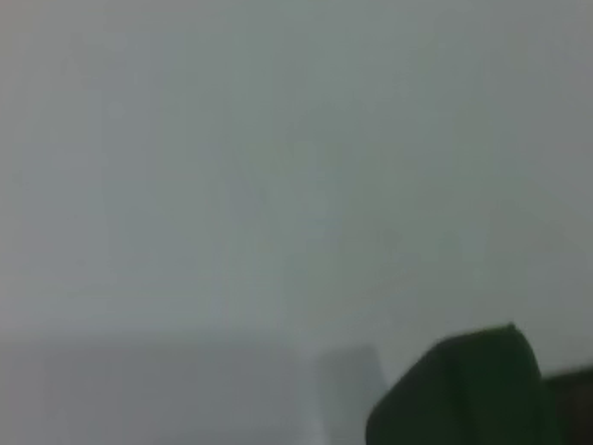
[request] What is the depth value of the spot at column 519, row 167 in centimetres?
[reply] 25.9 cm
[request] Please give distance of the spot at column 519, row 167 from the spot at column 562, row 126. Give it in centimetres.
[reply] 1.6 cm
[request] Tell me how far into the scene the spot at column 52, row 432 sits, measured from the camera. Give it in centimetres.
[reply] 23.8 cm
[request] I need to know: is the spot at column 131, row 207 over 50 cm from the camera? True or false?
[reply] false
[request] I want to know how far the spot at column 308, row 291 is from the spot at column 52, row 432. Give it in centimetres.
[reply] 6.7 cm
[request] Distance of the spot at column 308, row 291 from the lens in centimetres?
[reply] 24.9 cm
